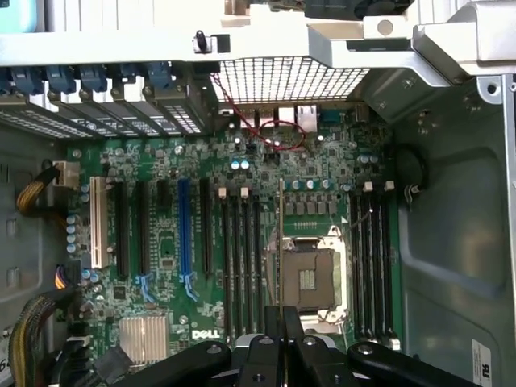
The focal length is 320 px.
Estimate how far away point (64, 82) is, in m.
0.19
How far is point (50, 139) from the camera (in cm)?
29.4
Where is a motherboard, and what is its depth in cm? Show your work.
Position in the image: (178, 241)
Edges: (68, 252), (396, 223)
Size in pixels = sqrt((396 - 68)^2 + (252 - 223)^2) = 329 px
Actual size ≈ 31.7 cm
Depth = focal length * actual size / size in pixels = 320 * 31.7 / 329 = 30.8 cm
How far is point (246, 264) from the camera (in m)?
0.31
